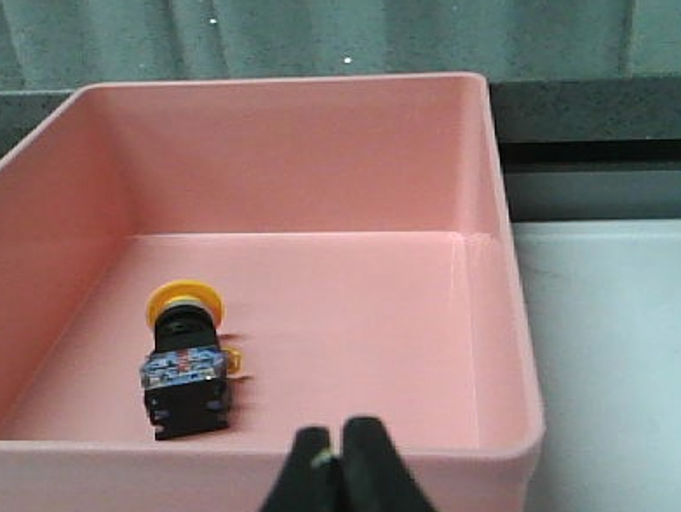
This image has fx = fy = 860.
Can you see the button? yes
